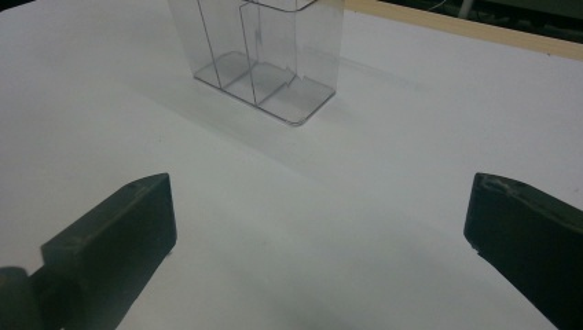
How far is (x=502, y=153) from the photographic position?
202mm

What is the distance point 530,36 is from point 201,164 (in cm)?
39.8

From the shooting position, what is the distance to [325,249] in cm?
16.3

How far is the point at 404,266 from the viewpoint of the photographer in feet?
0.508

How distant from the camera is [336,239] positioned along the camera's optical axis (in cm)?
16.6

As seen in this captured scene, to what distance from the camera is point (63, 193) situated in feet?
0.644

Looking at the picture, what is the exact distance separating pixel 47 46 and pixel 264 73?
29.9 cm

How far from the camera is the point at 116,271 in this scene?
65mm

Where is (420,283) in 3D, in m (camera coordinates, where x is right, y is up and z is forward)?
(0.065, -0.060, 0.149)

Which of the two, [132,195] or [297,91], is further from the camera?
[297,91]

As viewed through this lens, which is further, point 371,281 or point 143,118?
point 143,118

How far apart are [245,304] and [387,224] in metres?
0.088

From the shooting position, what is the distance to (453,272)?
5.96 inches

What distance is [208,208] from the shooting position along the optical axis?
184 mm

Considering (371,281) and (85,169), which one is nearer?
(371,281)

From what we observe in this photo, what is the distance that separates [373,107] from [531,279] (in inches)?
7.31

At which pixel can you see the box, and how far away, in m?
(261, 47), 0.195 m

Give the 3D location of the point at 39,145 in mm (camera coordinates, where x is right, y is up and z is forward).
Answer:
(-194, 15, 229)
